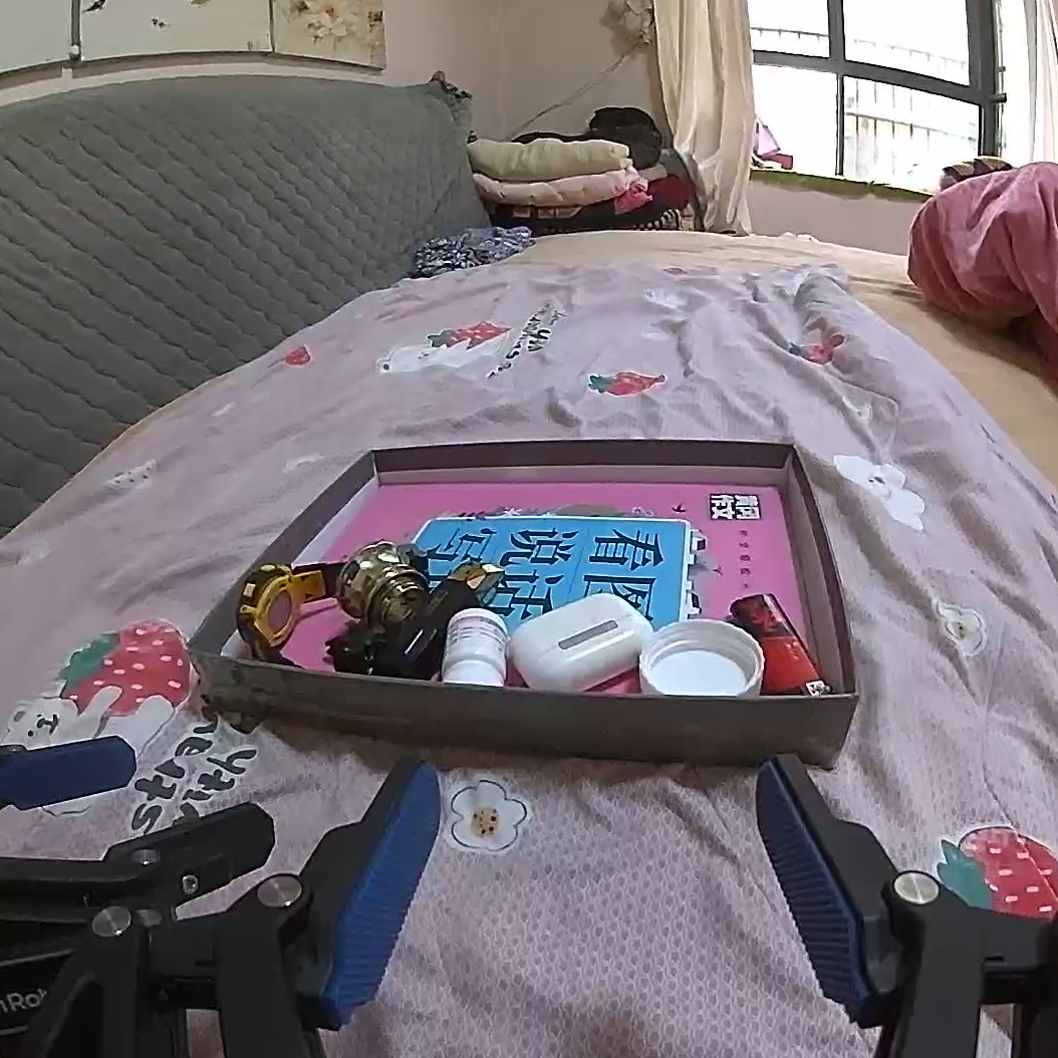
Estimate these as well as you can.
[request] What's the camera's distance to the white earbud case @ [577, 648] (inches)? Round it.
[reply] 10 in
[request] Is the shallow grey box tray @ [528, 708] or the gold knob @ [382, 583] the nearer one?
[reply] The shallow grey box tray
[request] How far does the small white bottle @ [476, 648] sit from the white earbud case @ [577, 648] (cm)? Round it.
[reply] 4 cm
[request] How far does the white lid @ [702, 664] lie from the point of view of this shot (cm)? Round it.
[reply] 25 cm
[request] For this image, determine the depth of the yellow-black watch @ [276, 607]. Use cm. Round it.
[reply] 28 cm
